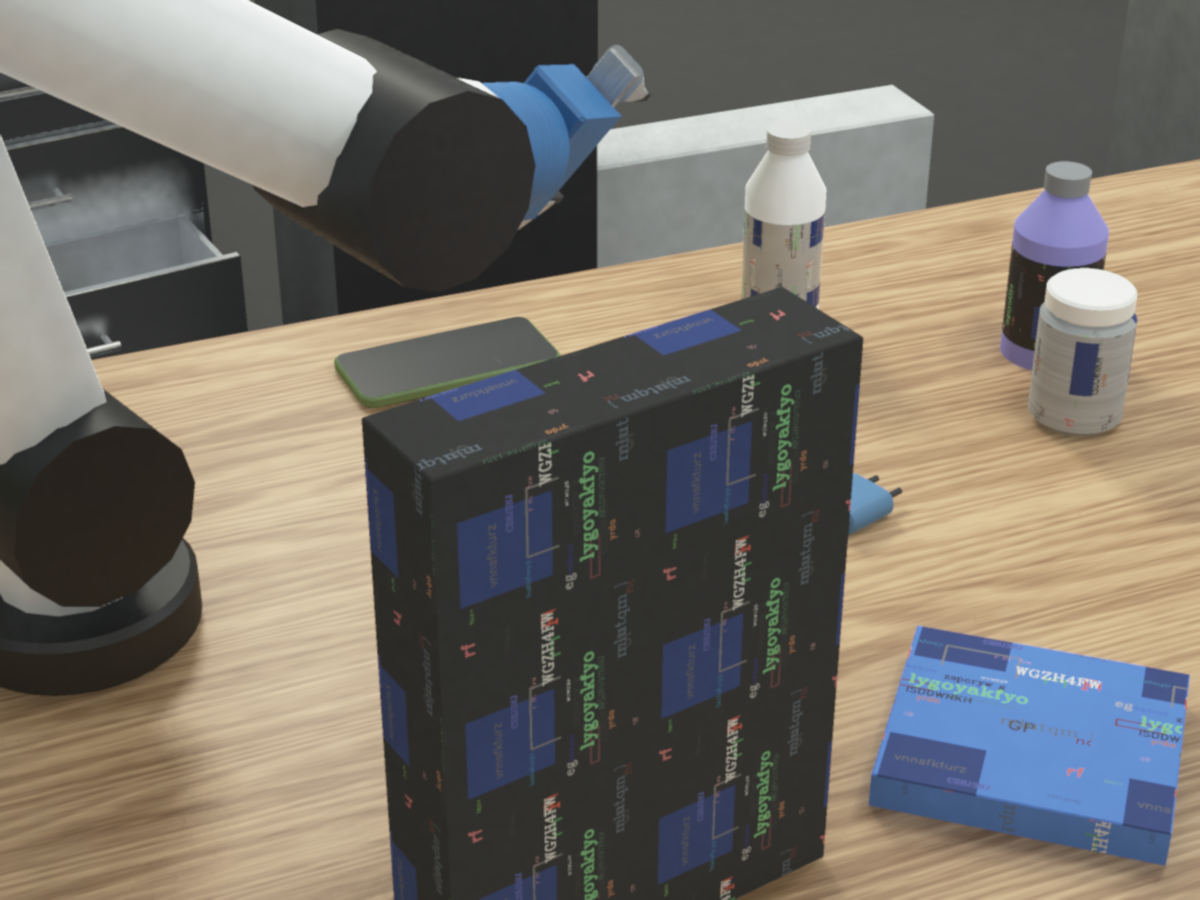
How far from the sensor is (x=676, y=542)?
851 millimetres

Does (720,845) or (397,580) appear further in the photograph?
(720,845)

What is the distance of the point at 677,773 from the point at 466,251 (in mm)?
301

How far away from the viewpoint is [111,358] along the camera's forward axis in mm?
1435

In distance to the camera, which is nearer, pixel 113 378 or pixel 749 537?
pixel 749 537

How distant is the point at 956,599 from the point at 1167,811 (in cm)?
21.9

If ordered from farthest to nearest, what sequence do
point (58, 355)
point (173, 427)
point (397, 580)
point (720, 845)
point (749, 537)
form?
1. point (173, 427)
2. point (58, 355)
3. point (720, 845)
4. point (749, 537)
5. point (397, 580)

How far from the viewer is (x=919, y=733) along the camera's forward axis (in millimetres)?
1056

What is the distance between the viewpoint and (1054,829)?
1.012 m

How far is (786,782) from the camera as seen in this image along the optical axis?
3.165 feet

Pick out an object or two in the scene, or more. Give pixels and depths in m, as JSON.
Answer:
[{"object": "jar", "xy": [1083, 352], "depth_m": 1.310}]

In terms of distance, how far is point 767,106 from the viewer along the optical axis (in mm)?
2993

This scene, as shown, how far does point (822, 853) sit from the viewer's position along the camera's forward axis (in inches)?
39.61

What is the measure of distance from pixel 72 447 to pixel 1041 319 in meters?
0.622

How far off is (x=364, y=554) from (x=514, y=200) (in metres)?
0.268

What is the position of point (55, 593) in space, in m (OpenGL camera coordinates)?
(-0.283, -0.075, -1.079)

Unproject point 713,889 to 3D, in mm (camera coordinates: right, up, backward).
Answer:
(53, -206, -970)

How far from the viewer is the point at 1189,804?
104.2 centimetres
